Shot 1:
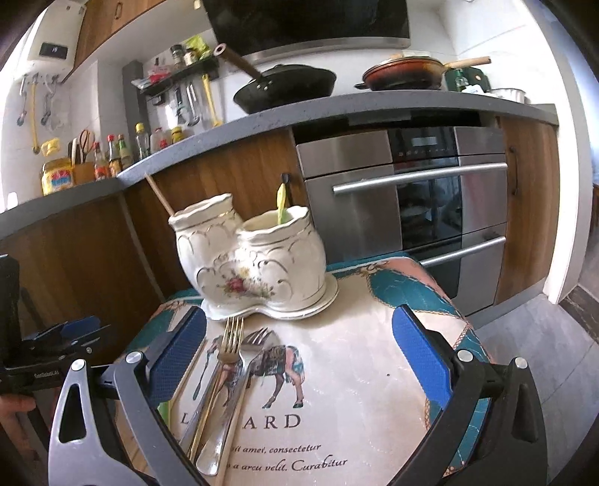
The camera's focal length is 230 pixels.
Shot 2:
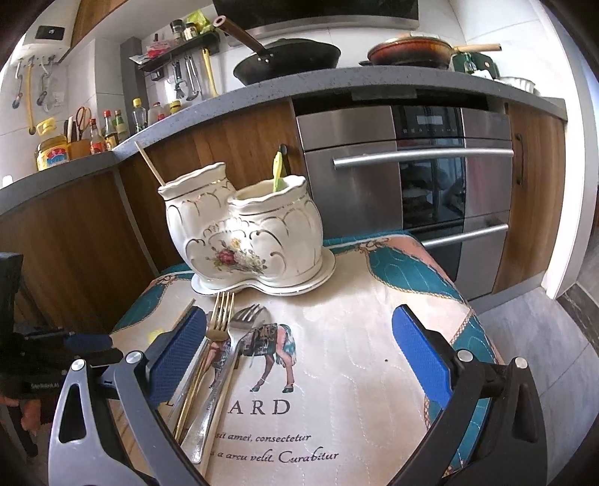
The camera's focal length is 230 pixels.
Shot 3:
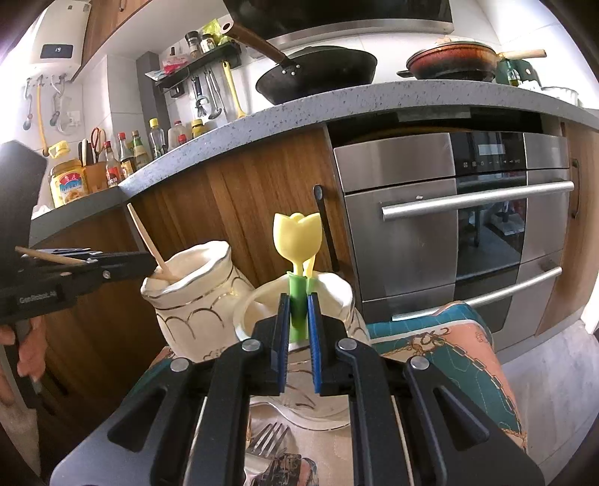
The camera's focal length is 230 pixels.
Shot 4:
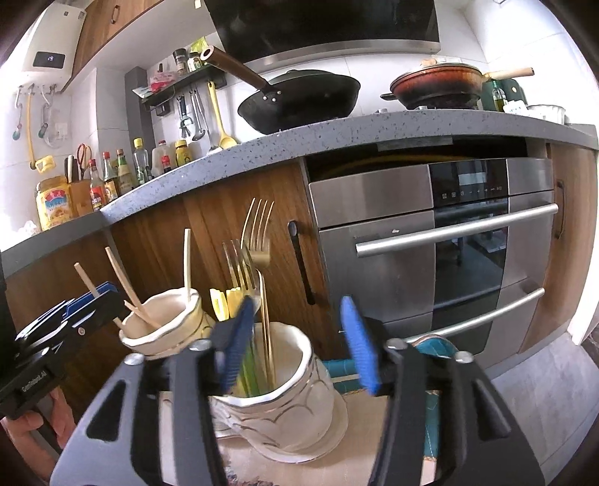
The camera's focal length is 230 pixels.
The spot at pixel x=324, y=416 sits 13cm from the camera.
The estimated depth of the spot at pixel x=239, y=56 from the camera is 65cm.
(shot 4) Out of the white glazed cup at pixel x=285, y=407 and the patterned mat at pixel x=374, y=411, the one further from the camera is the patterned mat.
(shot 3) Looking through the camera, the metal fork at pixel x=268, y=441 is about 15cm away.
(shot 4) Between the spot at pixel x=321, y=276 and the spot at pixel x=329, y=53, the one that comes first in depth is the spot at pixel x=321, y=276.
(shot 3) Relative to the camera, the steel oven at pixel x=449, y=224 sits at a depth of 34cm.
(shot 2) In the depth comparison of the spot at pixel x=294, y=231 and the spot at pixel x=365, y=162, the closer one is the spot at pixel x=294, y=231.
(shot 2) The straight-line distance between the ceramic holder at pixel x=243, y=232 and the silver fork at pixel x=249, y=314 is 9cm.
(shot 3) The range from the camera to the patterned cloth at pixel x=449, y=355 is 17cm.
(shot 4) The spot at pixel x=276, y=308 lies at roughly 42cm from the camera.
